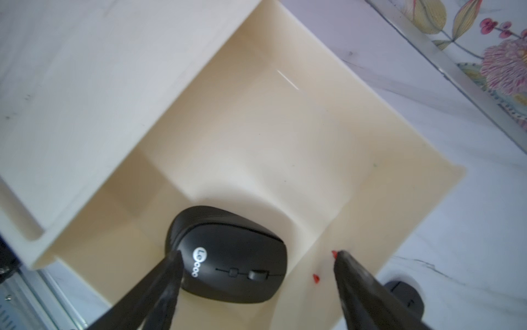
### Could you estimate how far the black mouse is from the camera? In millimeters, please. Roughly is fine. Reply in plain English.
In this image, the depth of the black mouse is roughly 143 mm.

### What length does the black mouse have? In millimeters, please. Roughly is fine. Reply in plain English.
In real life, the black mouse is about 100 mm long.

